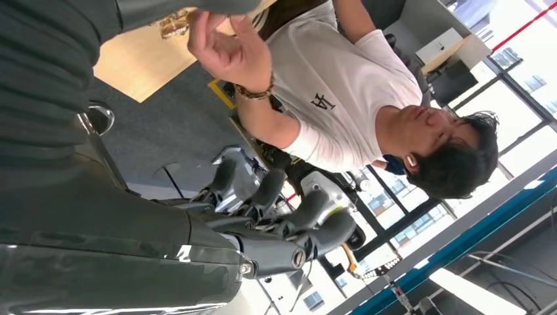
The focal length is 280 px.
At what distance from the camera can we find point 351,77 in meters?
0.755

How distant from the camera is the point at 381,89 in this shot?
0.759 meters

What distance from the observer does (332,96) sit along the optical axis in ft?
2.512

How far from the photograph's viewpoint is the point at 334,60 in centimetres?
76.8

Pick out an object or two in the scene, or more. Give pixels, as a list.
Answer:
- card (172, 24)

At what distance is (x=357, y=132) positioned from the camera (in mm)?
762

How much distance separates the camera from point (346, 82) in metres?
0.754
